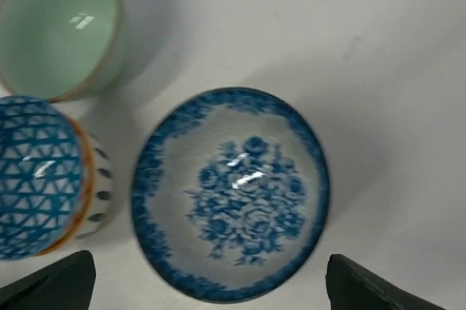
Which half of the photo would a careless crop have to discard to lose the lattice bowl at (x=14, y=175), left or right?
left
From the viewpoint of someone looking out from the camera, is the lattice bowl at (x=14, y=175) on their right or left?
left
